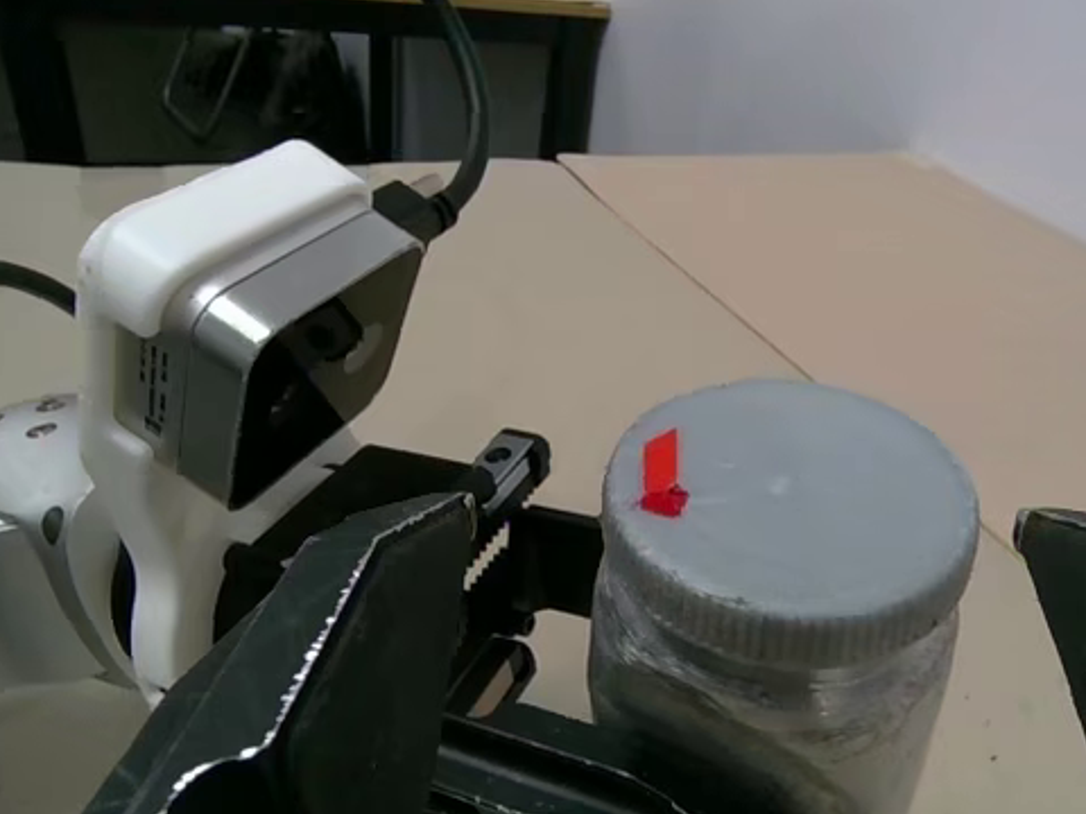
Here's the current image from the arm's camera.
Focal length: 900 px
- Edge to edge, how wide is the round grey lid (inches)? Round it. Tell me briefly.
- About 2 inches across.
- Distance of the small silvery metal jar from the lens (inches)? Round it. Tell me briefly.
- Estimated at 4 inches.
